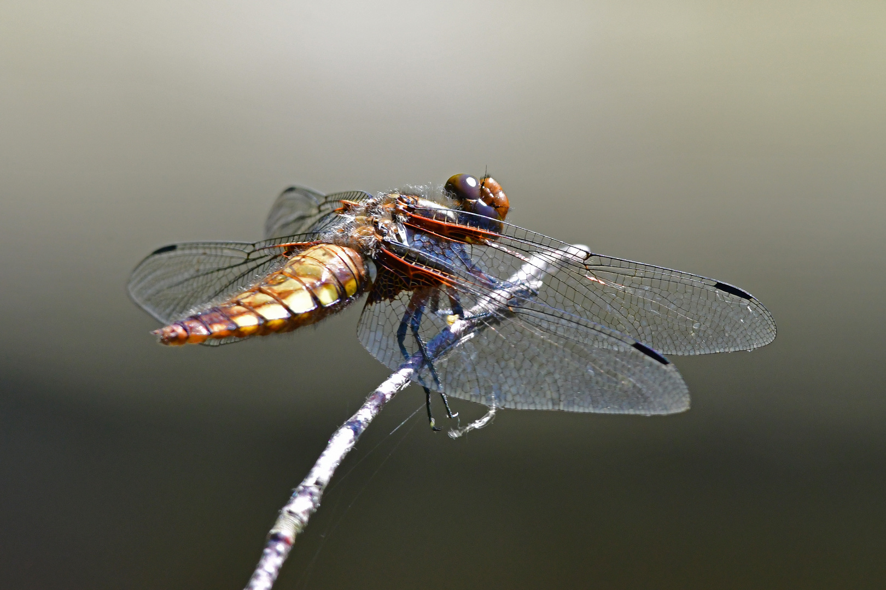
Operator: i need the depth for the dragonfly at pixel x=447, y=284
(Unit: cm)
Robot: 5.3 cm.
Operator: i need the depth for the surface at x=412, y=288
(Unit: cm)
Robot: 5.4 cm.
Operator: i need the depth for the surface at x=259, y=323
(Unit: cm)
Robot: 4.7 cm.
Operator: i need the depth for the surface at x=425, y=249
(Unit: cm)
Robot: 5.5 cm.
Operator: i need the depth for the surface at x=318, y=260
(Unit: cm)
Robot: 5.3 cm.
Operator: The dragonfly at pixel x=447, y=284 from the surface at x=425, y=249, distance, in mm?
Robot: 5 mm.
